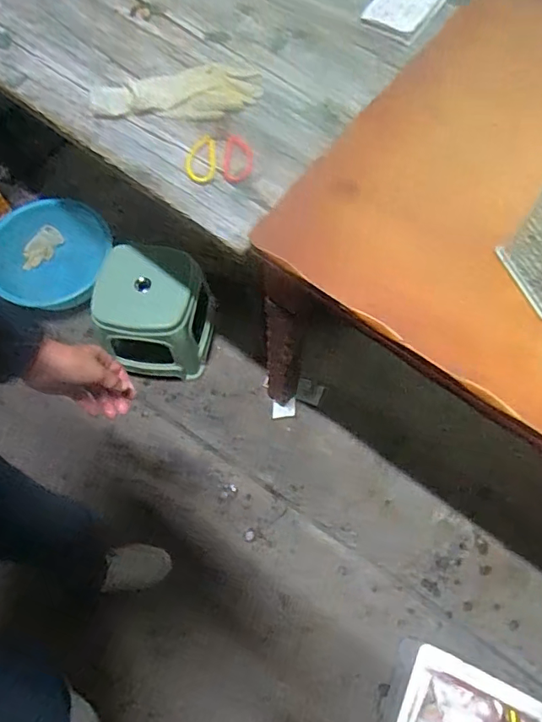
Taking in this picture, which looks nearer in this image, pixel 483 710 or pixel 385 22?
pixel 385 22

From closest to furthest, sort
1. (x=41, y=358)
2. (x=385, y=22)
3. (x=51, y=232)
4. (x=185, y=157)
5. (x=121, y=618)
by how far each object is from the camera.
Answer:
(x=41, y=358)
(x=185, y=157)
(x=385, y=22)
(x=121, y=618)
(x=51, y=232)

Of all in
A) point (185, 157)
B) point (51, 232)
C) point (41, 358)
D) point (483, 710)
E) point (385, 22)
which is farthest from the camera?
point (51, 232)

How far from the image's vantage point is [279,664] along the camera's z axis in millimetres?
1266

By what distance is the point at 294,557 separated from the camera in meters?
1.387

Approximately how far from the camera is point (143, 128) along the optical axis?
92.3 cm

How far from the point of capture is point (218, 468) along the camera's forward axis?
1.479 metres

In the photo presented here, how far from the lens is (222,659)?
127.3 cm

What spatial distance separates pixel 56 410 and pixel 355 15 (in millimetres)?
1272

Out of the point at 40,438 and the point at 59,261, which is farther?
the point at 59,261

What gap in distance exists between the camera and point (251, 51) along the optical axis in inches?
39.48

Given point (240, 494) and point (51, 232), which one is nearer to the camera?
point (240, 494)

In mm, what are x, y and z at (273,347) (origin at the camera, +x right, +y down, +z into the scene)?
(6, -38, 1469)

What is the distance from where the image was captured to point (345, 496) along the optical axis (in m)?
1.407

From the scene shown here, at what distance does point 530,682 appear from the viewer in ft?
4.059

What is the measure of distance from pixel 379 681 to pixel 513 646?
363 millimetres

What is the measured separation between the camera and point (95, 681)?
1.254m

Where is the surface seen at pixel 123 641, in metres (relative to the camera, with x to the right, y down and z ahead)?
(-0.376, 0.717, 1.287)

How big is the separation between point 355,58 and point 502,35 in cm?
27.1

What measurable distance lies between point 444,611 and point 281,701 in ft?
1.535

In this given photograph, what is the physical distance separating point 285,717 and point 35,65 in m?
1.587

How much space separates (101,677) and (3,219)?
1472mm

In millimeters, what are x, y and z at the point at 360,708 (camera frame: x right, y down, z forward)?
(218, 849, 1231)
